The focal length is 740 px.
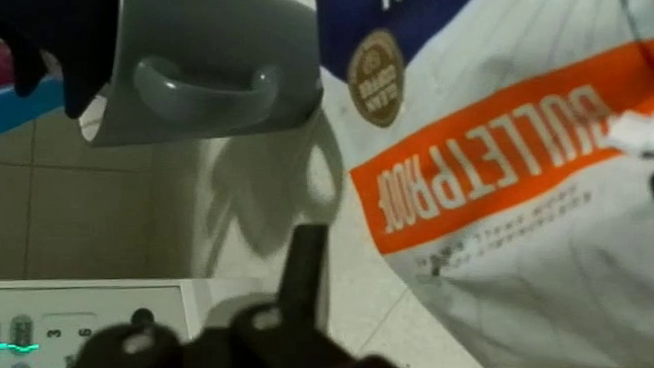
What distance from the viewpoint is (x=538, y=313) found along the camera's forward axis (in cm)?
15.2

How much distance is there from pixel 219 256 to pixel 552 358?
34.1 cm

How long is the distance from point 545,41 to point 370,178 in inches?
2.55

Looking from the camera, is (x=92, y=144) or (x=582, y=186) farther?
(x=92, y=144)

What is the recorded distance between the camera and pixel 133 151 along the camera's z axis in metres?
0.646

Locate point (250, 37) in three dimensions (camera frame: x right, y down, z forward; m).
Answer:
(-0.034, -0.065, 0.332)

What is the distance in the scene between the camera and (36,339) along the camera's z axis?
1.005 feet

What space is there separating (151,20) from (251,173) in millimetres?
155

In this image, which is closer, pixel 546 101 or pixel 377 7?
pixel 546 101

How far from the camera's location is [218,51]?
12.63 inches

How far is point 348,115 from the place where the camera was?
0.191 metres

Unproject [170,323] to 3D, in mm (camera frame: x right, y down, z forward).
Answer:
(-69, 62, 333)

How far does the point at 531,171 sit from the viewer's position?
152 millimetres

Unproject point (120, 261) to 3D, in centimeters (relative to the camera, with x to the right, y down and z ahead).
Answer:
(-17.5, 6.6, 64.1)

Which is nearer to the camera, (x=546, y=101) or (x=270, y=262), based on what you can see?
(x=546, y=101)

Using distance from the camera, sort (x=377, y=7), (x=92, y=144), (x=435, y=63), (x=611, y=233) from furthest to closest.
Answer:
1. (x=92, y=144)
2. (x=377, y=7)
3. (x=435, y=63)
4. (x=611, y=233)

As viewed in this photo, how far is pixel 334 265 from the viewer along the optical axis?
0.343 m

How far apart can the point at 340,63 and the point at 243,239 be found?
0.268m

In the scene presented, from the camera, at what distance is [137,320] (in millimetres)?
326

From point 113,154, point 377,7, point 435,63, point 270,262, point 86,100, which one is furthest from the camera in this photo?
point 113,154

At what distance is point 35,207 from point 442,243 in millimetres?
511

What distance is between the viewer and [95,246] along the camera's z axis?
632mm

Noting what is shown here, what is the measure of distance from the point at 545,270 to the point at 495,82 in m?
0.038
